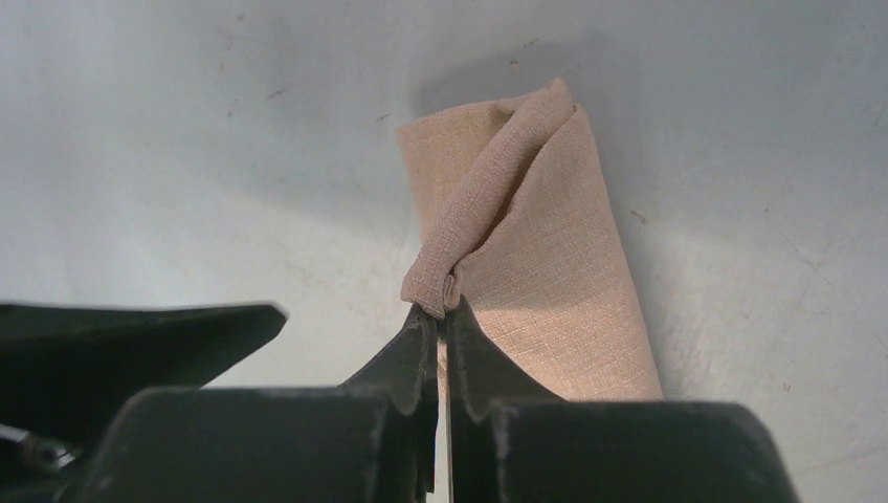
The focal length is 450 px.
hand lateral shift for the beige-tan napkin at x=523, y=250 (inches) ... right by 1.1
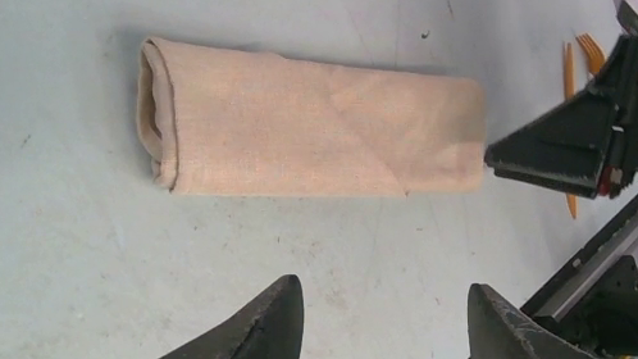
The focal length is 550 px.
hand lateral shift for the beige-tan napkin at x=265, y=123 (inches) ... left by 2.8
